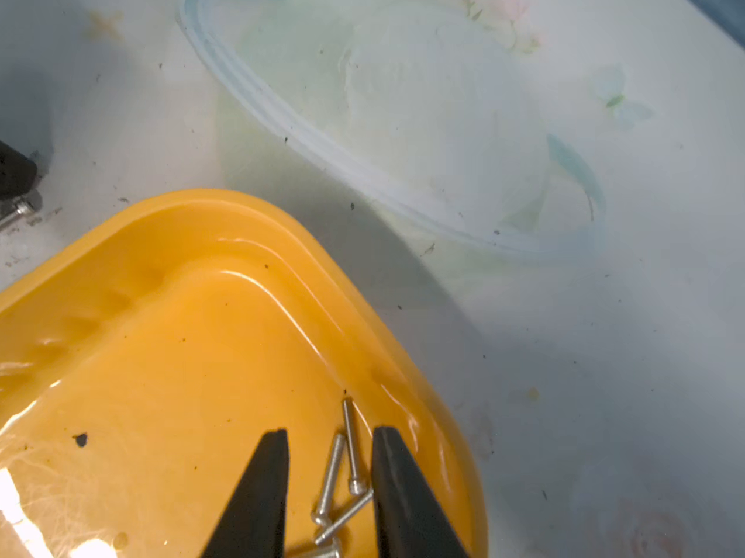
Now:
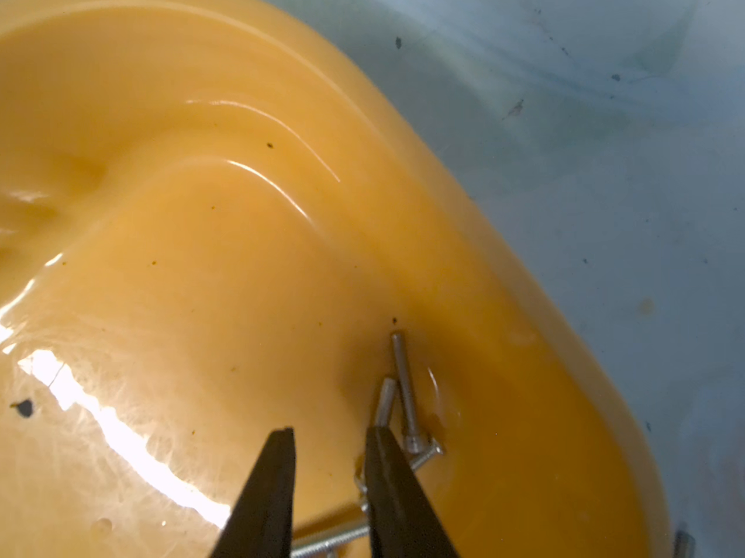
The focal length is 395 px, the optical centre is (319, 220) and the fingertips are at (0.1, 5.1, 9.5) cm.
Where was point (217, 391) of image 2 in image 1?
[210, 438]
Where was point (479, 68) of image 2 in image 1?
[404, 223]
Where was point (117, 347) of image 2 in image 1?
[152, 398]
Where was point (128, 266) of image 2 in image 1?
[166, 341]
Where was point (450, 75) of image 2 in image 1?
[385, 226]
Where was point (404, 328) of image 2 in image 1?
[351, 397]
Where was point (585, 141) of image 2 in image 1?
[478, 273]
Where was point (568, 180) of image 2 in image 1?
[467, 299]
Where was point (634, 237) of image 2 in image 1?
[518, 341]
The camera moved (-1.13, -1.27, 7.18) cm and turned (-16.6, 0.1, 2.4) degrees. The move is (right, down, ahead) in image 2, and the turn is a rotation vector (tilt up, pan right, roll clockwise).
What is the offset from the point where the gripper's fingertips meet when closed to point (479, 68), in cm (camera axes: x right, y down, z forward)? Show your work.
Same point in image 1: (404, 223)
Lens distortion: small
Corrected for the turn = (404, 223) rotated by (16.6, -0.1, -2.4) degrees = (404, 102)
Parallax in x = 404 - 479 = -75 px
Pixels from centre = 404 - 319 = 85 px
Depth = (focal length * move right - pixels from centre * move ahead) / parallax = (395 * (-1.13) - 85 * 7.18) / (-75) = (-446.35 - 610.3) / (-75) = -1056.65 / (-75) = 14.1 cm
Right of the camera: about 5.7 cm
Down from the camera: about -5.1 cm
Offset = (right, down, depth) - fingertips = (5.7, -5.1, 14.1) - (0.1, 5.1, 9.5) = (5.6, -10.2, 4.6) cm
Between the fingers? no
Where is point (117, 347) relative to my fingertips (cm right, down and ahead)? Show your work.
Same point in image 1: (152, 398)
Lens distortion: small, but non-square pixels can throw off triangulation
Depth: about 12.0 cm
Right of the camera: about -6.2 cm
Down from the camera: about 3.6 cm
Offset = (right, down, depth) - fingertips = (-6.2, 3.6, 12.0) - (0.1, 5.1, 9.5) = (-6.3, -1.5, 2.5) cm
Between the fingers? no
